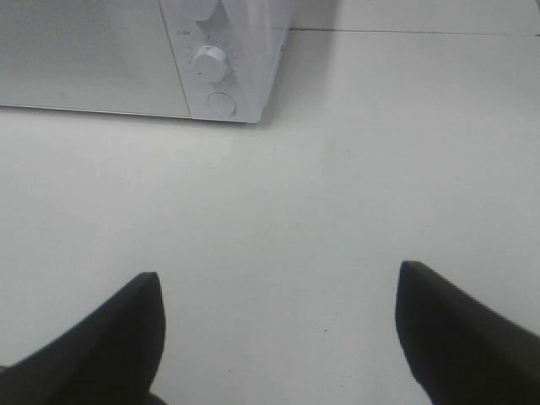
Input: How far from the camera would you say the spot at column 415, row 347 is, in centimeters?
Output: That's 9.9 cm.
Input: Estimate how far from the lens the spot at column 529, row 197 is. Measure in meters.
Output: 0.464 m from the camera.
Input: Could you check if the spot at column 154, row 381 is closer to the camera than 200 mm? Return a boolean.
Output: False
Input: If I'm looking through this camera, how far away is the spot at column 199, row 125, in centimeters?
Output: Close to 56.0 cm.
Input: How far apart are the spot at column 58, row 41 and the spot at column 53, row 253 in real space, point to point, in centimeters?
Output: That's roughly 24.9 cm.
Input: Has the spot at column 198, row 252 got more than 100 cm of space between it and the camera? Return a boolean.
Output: False
